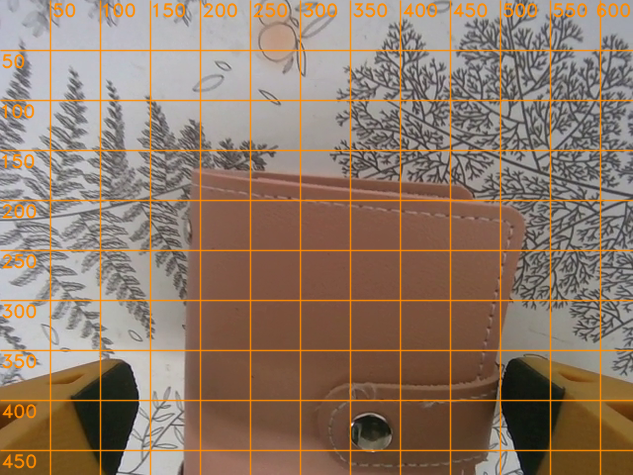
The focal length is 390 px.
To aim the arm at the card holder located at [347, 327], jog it 1 centimetre right and 2 centimetres up.
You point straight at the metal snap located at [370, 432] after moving 1 centimetre right and 0 centimetres down.
